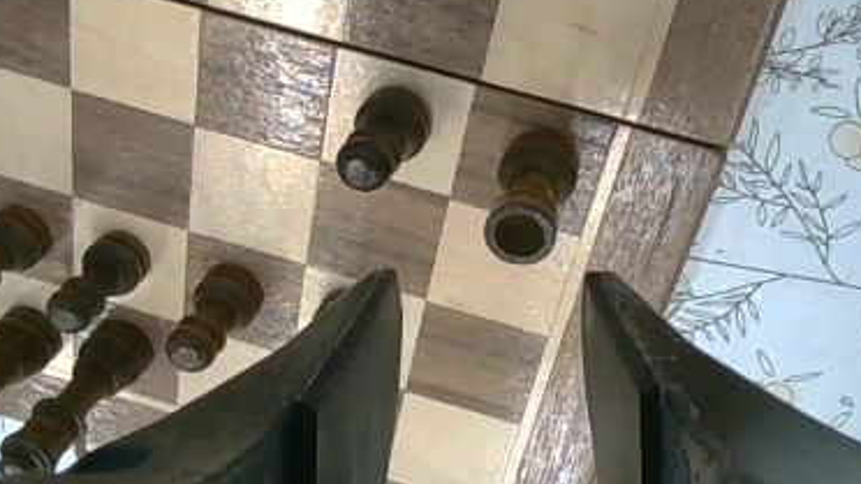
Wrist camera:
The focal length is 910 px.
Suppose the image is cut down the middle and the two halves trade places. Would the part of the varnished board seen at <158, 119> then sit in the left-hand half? no
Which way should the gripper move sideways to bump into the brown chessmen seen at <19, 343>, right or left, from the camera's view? left
